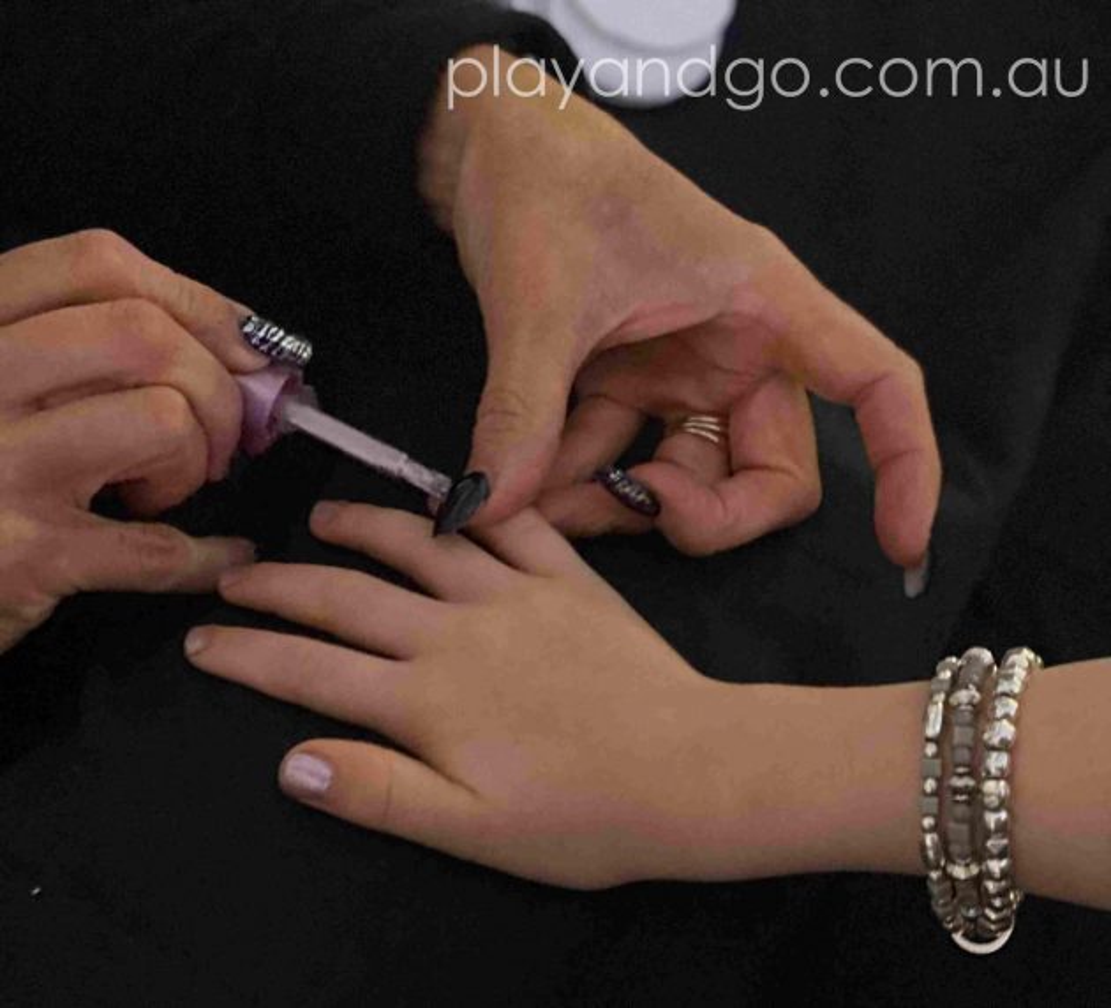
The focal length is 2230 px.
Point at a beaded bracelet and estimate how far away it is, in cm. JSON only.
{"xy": [958, 864], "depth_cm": 47.9}
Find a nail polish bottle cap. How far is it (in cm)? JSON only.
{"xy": [268, 406], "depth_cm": 50.9}
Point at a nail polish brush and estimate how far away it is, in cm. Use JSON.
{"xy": [304, 415], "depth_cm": 51.9}
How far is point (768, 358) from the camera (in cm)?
56.1
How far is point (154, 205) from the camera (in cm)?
58.4
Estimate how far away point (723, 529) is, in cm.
53.5
